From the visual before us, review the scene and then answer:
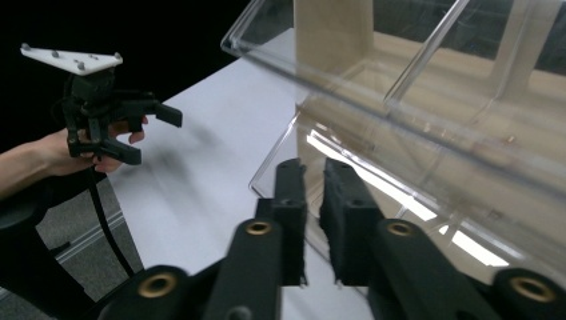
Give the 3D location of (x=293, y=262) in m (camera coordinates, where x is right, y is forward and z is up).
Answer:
(0.003, 0.078, -0.028)

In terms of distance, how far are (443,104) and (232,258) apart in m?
0.221

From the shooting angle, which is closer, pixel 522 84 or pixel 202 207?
pixel 522 84

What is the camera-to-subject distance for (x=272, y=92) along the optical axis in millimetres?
520

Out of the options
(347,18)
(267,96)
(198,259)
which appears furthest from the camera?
(267,96)

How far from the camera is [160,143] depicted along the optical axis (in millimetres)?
513

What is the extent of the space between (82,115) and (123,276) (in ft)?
3.546

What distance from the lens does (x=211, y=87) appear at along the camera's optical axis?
59.7cm

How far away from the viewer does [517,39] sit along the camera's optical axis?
186mm

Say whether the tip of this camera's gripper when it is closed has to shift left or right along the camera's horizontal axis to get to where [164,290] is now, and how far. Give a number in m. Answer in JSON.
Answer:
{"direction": "left", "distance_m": 0.031}

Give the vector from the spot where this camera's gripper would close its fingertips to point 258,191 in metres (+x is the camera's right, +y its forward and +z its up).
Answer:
(-0.031, 0.158, -0.023)

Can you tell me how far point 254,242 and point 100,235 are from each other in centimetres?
161.9

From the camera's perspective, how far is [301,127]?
0.940 ft

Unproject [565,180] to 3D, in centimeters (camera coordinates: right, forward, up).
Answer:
(8.6, 8.8, -0.6)

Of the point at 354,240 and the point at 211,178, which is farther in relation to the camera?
the point at 211,178

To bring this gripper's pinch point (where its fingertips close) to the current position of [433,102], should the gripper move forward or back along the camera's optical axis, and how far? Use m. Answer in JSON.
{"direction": "forward", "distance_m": 0.114}

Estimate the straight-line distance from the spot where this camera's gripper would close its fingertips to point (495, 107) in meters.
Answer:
0.179

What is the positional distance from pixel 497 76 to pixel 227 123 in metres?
0.382

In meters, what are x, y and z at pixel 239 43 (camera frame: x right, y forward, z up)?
(-0.029, 0.199, 0.080)

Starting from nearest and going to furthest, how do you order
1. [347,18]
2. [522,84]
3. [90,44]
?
[522,84] < [347,18] < [90,44]

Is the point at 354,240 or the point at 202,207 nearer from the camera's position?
the point at 354,240

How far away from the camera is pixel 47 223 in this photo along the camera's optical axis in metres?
1.538

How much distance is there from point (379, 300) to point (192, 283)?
0.044 m

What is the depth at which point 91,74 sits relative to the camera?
35.2cm

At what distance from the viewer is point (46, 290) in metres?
0.473

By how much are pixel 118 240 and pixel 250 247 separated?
4.838 feet

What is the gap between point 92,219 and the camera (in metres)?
1.469
